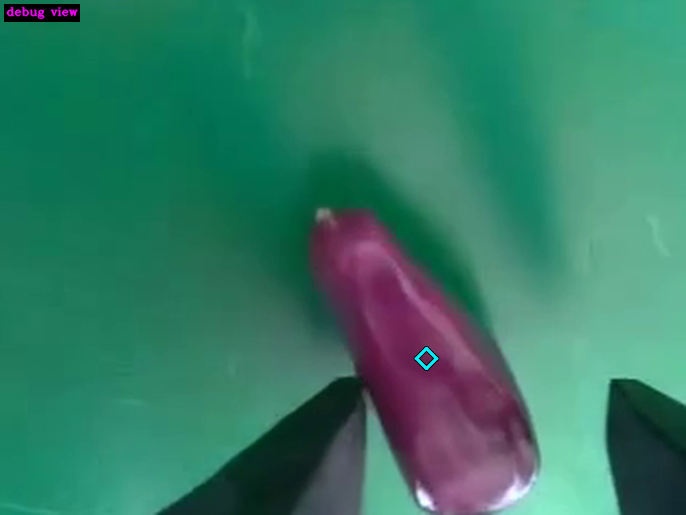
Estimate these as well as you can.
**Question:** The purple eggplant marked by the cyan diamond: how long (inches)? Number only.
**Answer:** 1.9

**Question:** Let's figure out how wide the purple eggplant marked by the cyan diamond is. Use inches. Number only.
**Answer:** 0.7

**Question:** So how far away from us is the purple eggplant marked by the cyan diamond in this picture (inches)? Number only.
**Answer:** 3.7

